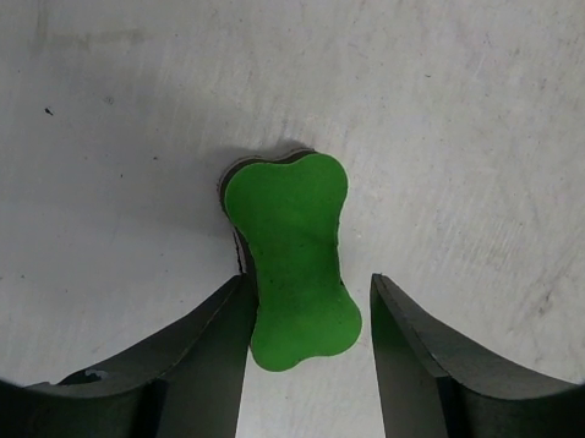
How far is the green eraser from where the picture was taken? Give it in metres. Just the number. 0.151
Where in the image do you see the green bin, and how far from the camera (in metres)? Not found.
